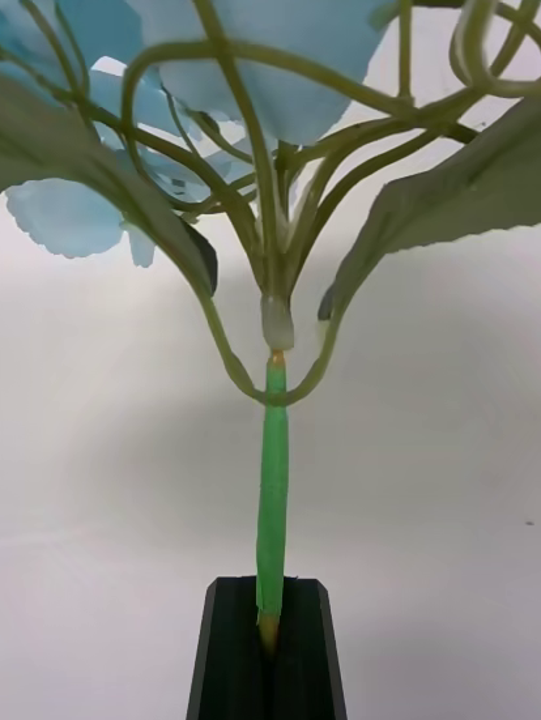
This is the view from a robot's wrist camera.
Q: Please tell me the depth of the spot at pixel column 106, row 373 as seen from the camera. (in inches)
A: 8.6 in
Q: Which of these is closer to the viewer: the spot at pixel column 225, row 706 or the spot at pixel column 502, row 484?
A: The spot at pixel column 225, row 706
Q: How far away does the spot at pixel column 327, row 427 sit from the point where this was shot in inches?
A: 8.5 in
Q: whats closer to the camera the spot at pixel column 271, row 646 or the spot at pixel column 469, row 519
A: The spot at pixel column 271, row 646
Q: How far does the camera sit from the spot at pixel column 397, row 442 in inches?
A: 8.4 in
